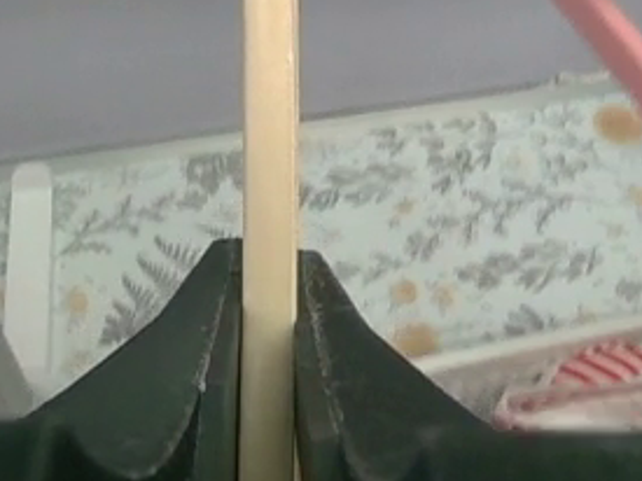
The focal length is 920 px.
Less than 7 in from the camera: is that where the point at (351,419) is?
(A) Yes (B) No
A
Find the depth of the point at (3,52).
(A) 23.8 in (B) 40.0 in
A
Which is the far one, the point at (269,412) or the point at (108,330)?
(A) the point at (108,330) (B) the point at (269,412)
A
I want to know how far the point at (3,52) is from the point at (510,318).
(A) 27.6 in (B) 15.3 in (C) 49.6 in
B
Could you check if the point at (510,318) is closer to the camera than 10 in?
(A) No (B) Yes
A
